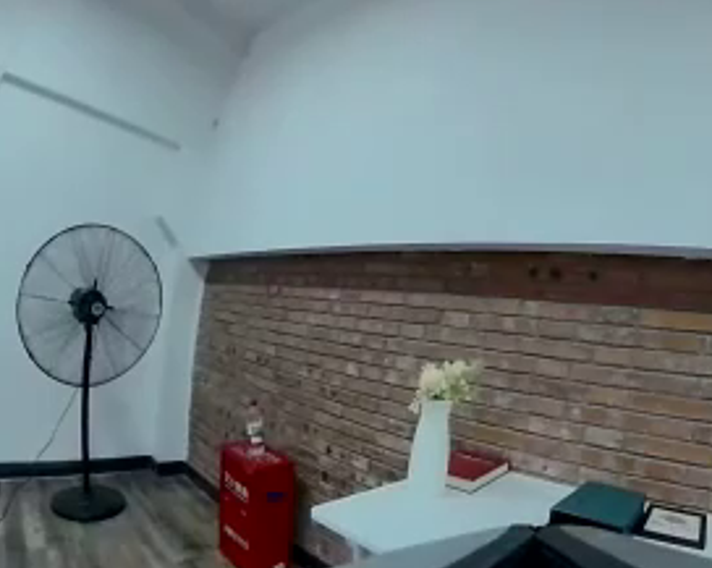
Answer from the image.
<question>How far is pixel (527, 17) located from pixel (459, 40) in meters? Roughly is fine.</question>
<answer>0.3 metres</answer>
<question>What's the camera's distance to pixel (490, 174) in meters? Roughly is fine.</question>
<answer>1.2 metres</answer>
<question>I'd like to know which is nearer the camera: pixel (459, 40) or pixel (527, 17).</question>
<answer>Pixel (527, 17)</answer>
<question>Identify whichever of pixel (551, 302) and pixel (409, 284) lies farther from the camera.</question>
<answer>Pixel (409, 284)</answer>
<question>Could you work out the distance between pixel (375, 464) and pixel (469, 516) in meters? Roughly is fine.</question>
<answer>0.8 metres</answer>
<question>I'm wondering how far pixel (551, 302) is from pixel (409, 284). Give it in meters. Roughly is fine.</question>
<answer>0.6 metres</answer>
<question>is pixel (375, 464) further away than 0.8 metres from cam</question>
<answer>Yes</answer>
